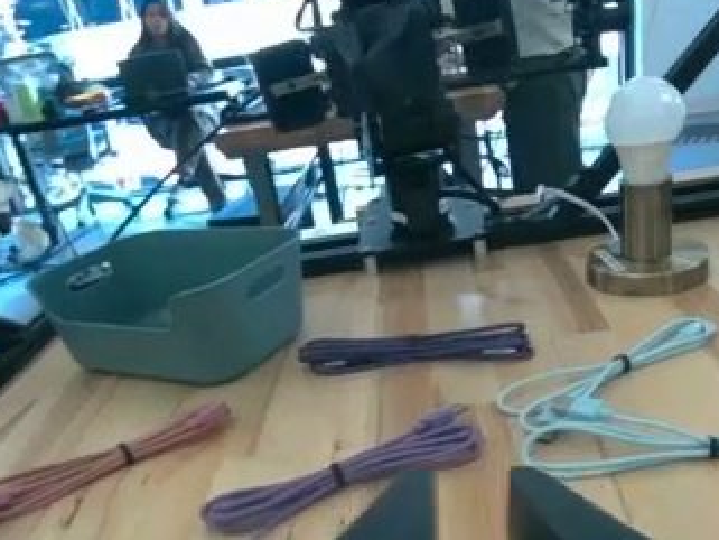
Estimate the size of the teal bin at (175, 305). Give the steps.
Real size ≈ 21.1 cm
Opposite edges: (41, 306), (301, 306)
Size in the image = 301 − 41 = 260 px
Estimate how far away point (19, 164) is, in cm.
394.7
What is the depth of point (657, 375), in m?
0.450
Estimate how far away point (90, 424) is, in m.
0.513
